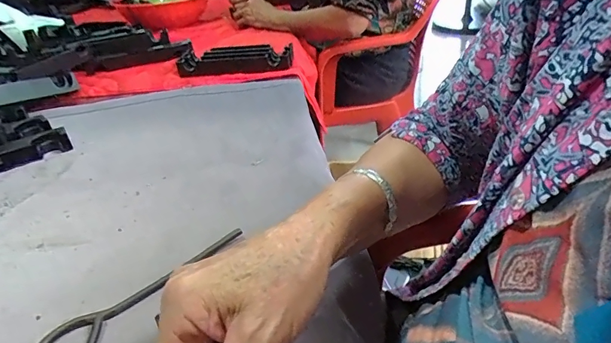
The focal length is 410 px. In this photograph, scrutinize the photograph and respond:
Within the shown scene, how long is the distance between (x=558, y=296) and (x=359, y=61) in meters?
0.835

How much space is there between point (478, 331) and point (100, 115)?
596mm

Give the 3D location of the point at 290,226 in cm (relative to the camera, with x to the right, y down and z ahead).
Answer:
(-0.9, 3.1, 23.2)

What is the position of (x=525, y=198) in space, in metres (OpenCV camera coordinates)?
(0.113, 0.014, 0.214)

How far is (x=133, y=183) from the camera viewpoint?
17.79 inches

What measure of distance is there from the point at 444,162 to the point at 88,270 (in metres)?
0.314

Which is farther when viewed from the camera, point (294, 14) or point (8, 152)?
point (294, 14)

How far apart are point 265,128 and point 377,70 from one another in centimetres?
56.4

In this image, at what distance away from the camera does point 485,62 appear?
0.929ft

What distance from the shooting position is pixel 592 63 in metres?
0.187

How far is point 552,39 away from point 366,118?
0.899 m

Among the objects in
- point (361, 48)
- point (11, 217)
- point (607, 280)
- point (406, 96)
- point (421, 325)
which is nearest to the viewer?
point (607, 280)

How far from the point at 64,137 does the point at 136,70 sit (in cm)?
29.1

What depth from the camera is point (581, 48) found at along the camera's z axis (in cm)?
19.6

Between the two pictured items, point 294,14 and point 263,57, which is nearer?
point 263,57

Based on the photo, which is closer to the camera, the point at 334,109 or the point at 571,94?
the point at 571,94

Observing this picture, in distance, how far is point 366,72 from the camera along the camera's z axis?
1000mm

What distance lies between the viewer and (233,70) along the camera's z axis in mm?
730

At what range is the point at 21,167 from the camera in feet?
1.645

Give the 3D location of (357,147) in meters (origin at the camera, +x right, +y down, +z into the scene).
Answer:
(0.193, -0.088, 1.544)

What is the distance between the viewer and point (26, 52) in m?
0.784

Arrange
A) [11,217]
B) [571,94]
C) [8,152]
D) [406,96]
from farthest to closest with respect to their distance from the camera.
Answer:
[406,96], [8,152], [11,217], [571,94]

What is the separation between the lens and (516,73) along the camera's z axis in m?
0.251
